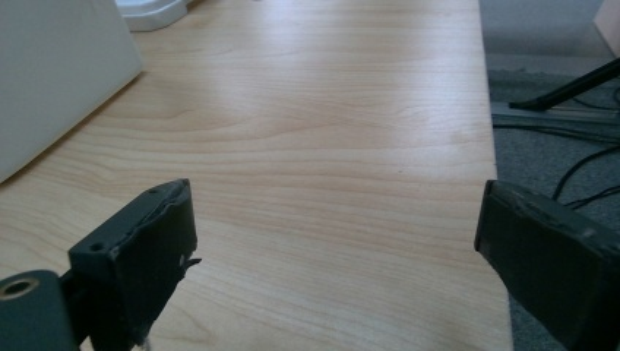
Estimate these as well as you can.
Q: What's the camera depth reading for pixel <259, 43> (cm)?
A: 29.9 centimeters
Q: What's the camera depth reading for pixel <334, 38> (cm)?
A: 28.7 centimeters
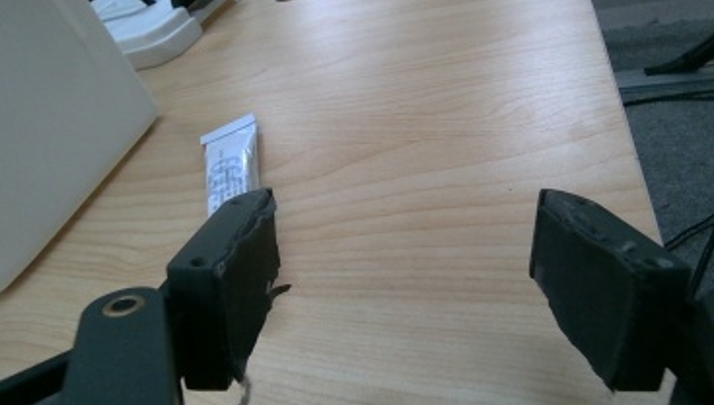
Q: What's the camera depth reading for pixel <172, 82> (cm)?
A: 34.0 centimeters
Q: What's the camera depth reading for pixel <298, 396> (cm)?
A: 12.8 centimeters
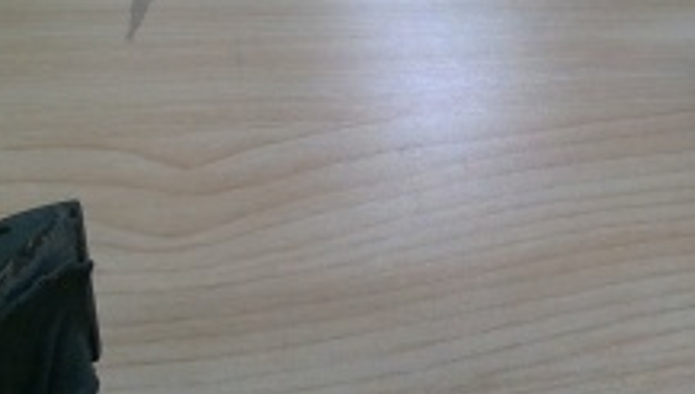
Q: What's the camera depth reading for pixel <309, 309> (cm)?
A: 14.8 centimeters
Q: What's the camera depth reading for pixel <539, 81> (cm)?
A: 21.6 centimeters
